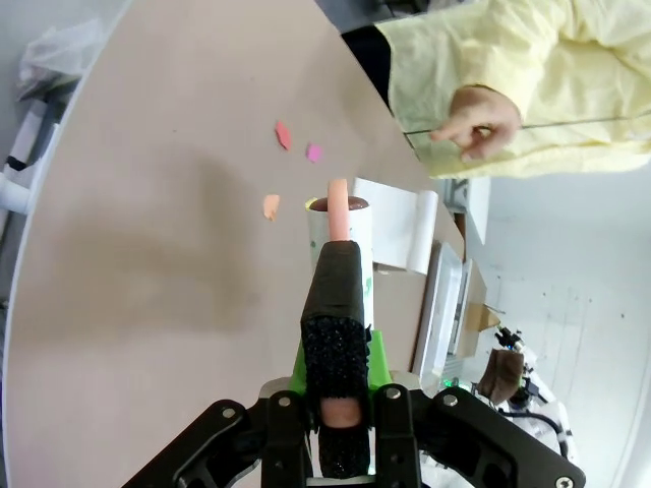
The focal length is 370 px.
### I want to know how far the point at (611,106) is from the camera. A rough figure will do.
Maybe 21 inches.

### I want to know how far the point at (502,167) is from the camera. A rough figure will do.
Maybe 29 inches.

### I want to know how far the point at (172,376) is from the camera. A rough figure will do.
Maybe 10 inches.

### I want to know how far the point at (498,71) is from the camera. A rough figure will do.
Maybe 17 inches.

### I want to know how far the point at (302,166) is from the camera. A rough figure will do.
Maybe 14 inches.

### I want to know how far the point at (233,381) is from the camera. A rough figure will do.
Maybe 12 inches.

